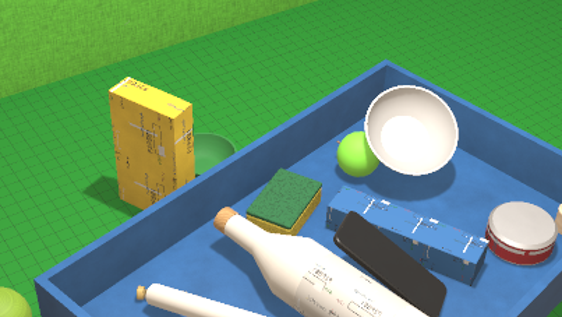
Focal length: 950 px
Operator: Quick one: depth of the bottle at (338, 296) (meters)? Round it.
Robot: Roughly 1.01 m.
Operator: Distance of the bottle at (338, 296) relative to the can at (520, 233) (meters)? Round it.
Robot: Roughly 0.27 m.
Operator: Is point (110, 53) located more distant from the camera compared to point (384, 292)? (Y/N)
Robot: Y.
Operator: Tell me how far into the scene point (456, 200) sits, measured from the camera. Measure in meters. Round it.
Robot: Roughly 1.23 m.
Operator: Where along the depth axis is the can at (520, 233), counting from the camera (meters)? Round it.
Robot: Roughly 1.14 m.
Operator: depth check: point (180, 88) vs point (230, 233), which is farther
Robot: Point (180, 88).
